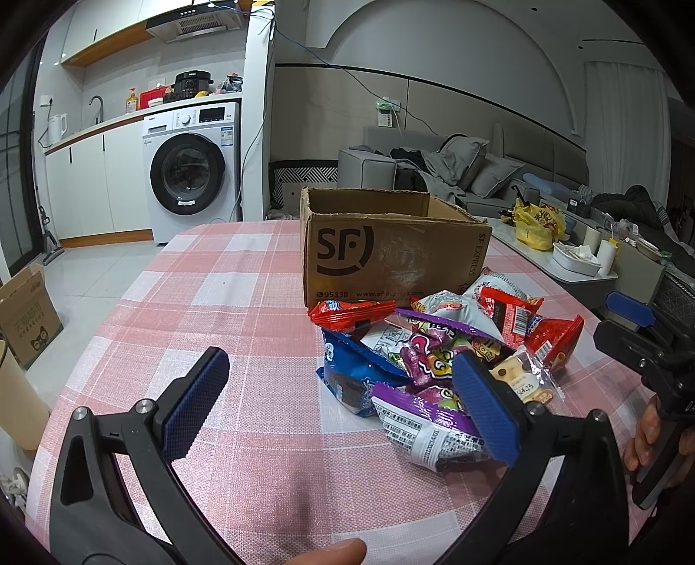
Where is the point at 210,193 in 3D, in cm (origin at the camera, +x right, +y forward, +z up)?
(-89.4, 163.7, 53.4)

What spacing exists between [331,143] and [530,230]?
200.3 cm

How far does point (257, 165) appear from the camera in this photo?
1.63 m

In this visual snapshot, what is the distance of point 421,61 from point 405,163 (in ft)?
4.89

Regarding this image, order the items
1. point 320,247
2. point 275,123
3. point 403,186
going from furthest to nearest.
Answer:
1. point 275,123
2. point 403,186
3. point 320,247

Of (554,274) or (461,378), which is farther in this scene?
(554,274)

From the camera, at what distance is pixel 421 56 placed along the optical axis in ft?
6.69

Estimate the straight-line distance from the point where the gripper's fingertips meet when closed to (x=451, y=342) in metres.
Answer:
0.12

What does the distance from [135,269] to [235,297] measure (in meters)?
1.82

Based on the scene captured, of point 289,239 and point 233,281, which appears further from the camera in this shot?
point 289,239

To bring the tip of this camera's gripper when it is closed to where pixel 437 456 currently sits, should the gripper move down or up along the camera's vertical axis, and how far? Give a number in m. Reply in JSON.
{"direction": "down", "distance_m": 0.078}

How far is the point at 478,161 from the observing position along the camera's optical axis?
6.769 feet

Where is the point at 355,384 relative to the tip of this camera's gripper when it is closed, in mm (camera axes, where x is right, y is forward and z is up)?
(12, 56, -49)

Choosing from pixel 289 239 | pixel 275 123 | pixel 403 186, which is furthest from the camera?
pixel 275 123

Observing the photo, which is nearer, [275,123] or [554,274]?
[554,274]

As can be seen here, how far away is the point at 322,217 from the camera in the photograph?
0.29 metres

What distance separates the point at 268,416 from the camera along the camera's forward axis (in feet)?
0.65

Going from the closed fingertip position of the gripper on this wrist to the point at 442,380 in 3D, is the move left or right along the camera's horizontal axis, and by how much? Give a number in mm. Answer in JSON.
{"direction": "right", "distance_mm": 77}

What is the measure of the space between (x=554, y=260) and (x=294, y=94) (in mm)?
2427

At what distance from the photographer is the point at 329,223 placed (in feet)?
0.95

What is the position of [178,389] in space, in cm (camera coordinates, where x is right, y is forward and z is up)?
(-5.5, 7.3, -4.0)

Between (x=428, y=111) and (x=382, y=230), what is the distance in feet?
9.01

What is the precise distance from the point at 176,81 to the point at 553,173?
456.0 cm

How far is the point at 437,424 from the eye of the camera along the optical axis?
0.438ft

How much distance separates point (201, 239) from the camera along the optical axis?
0.53 m

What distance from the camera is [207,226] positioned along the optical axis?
61.1 cm

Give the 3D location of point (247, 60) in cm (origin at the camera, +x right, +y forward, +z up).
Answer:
(-60.1, 125.7, 136.3)
